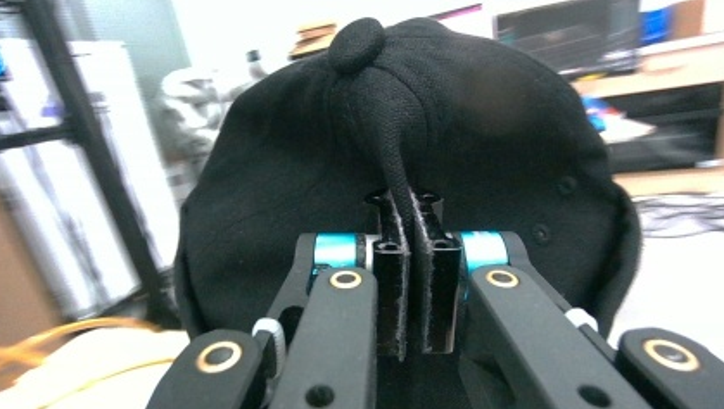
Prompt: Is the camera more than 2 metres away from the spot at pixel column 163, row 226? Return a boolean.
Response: True

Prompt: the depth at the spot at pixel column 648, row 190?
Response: 2.21 metres.

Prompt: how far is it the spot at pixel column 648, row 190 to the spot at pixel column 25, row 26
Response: 2.92 metres.

